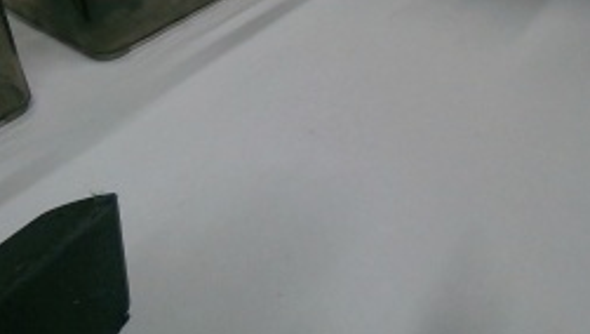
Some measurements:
What distance separates pixel (88, 144) from the camera? 18.7 cm
Which of these is closer to the viewer: pixel (360, 208) or pixel (106, 302)? pixel (106, 302)
What's the distance from my viewpoint to pixel (445, 34)? 26.4 cm
